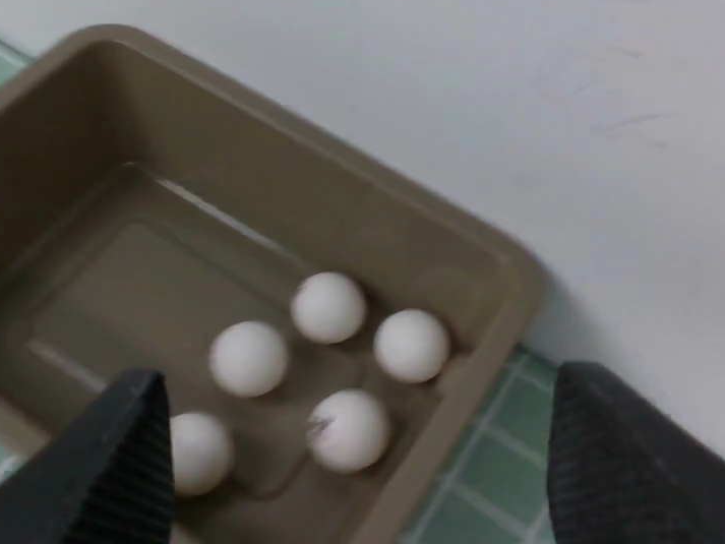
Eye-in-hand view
<question>width of the plain ball @ (328, 306)? No need to be exact.</question>
<answer>39 mm</answer>
<question>i need the depth for the plain ball @ (328, 306)
No need to be exact.</question>
<answer>494 mm</answer>
